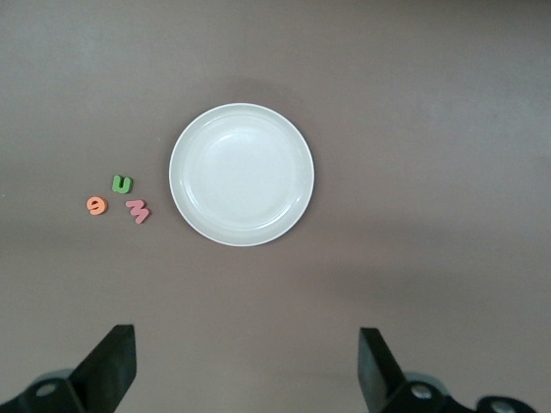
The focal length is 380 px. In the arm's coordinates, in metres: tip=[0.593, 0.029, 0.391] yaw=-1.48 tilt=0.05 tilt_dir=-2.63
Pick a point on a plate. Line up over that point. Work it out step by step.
Plate: at (241, 171)
Going straight down, the gripper lands at: (260, 197)
Error right in the picture ~ -0.026 m
Error up in the picture ~ 0.038 m
Picture right, in the arm's axes = (cos(yaw), sin(yaw)) = (cos(-1.48), sin(-1.48)) = (0.091, -0.996)
Picture up, in the arm's axes = (-sin(yaw), cos(yaw)) = (0.996, 0.091)
Move = error right * picture right + error up * picture up = -0.026 * (0.091, -0.996) + 0.038 * (0.996, 0.091) = (0.035, 0.029) m
New position = tip + move = (0.593, 0.029) + (0.035, 0.029) = (0.628, 0.058) m
Length of the move = sqrt(0.035**2 + 0.029**2) = 0.045 m
Lined up already (within 0.02 m)? 0.045 >= 0.02, so no
